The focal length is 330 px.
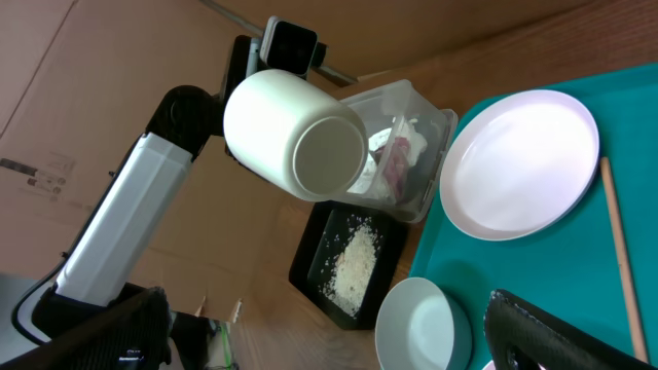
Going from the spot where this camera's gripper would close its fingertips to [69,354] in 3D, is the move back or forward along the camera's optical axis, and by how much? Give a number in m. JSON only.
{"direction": "back", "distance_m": 0.035}

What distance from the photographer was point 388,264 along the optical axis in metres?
0.494

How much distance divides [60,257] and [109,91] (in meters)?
0.430

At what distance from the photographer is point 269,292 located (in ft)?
2.813

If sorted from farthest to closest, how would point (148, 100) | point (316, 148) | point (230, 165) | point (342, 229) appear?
point (230, 165)
point (148, 100)
point (342, 229)
point (316, 148)

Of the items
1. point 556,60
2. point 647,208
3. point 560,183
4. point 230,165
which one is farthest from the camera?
point 230,165

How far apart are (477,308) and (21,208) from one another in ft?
3.242

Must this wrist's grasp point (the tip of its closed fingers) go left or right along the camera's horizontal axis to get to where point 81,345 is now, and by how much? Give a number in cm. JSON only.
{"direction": "left", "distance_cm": 4.6}

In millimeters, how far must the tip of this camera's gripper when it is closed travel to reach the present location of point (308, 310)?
609

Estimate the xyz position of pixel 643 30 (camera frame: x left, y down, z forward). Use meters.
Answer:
(-0.316, -0.153, 0.331)

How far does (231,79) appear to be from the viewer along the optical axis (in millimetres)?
360

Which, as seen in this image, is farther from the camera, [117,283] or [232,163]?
[232,163]

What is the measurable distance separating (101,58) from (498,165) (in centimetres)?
90.9

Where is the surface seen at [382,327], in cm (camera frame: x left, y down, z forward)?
(-7.2, 18.2, 42.0)

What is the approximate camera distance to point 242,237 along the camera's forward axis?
3.308ft

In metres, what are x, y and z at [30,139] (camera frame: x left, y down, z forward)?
(0.698, -0.104, 0.779)

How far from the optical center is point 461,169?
1.490 feet

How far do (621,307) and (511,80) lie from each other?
301 millimetres

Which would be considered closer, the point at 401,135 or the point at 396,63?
the point at 401,135

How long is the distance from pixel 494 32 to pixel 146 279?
3.268 feet

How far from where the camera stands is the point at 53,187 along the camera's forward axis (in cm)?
80.5

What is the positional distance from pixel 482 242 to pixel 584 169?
129 mm

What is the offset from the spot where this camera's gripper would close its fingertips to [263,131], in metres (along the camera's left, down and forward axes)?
(0.035, -0.064, 0.094)

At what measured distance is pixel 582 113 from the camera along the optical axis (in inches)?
12.81

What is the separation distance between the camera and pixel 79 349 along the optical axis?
0.062 meters

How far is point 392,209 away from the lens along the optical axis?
1.617 ft

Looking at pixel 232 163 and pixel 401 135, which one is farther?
pixel 232 163
